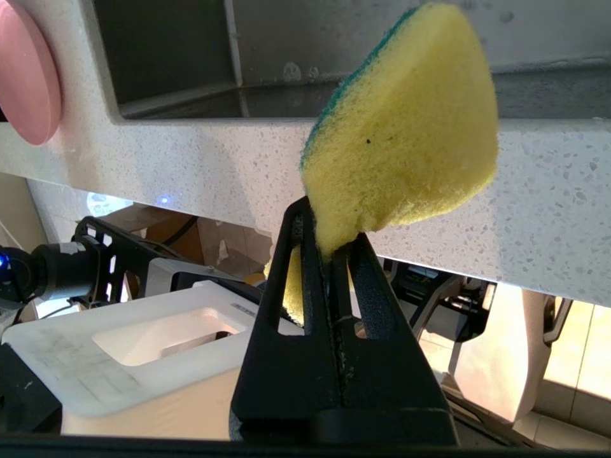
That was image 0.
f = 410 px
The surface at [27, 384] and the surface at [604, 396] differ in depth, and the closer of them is the surface at [27, 384].
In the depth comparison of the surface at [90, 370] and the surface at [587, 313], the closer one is the surface at [90, 370].
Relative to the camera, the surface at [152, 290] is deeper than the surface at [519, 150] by 32 cm.
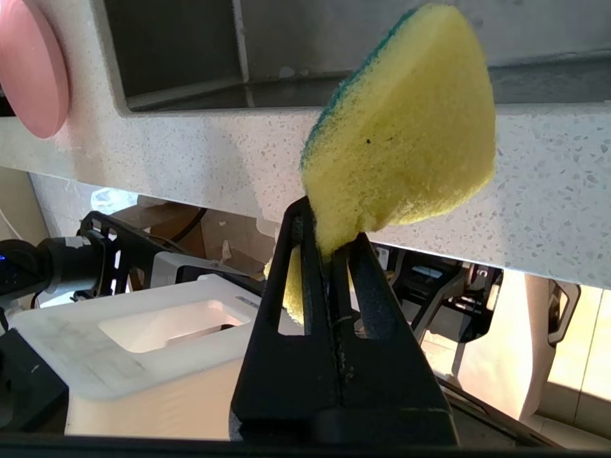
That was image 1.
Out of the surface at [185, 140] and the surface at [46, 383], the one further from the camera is the surface at [185, 140].
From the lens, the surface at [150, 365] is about 30 cm away.
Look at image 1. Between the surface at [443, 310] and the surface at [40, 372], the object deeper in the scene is the surface at [443, 310].
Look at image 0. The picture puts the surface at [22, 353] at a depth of 29 cm.
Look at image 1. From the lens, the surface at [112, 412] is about 26 cm away.
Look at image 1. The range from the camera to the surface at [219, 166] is 41 cm.
